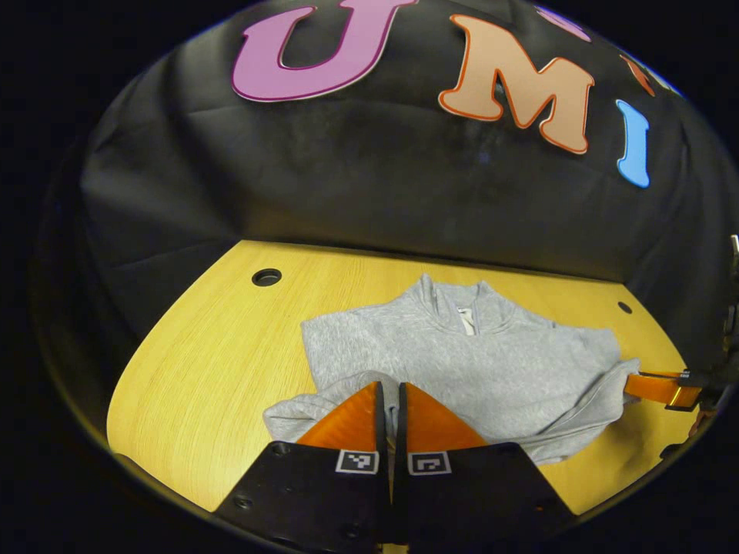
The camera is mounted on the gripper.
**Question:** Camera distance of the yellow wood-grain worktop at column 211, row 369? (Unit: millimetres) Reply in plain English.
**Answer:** From the viewpoint of this photo, the yellow wood-grain worktop at column 211, row 369 is 221mm away.

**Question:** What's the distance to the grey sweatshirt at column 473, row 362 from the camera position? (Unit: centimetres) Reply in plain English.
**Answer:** The range from the camera to the grey sweatshirt at column 473, row 362 is 25.0cm.

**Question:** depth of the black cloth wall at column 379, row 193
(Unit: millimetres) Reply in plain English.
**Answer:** The depth of the black cloth wall at column 379, row 193 is 383mm.

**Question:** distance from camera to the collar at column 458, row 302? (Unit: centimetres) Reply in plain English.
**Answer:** The collar at column 458, row 302 has a depth from the camera of 34.5cm.

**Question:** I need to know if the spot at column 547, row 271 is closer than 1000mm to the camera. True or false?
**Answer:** true

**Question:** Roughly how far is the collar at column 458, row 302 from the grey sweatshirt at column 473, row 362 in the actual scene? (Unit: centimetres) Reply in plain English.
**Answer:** Straight-line distance, the collar at column 458, row 302 to the grey sweatshirt at column 473, row 362: 11.9cm.

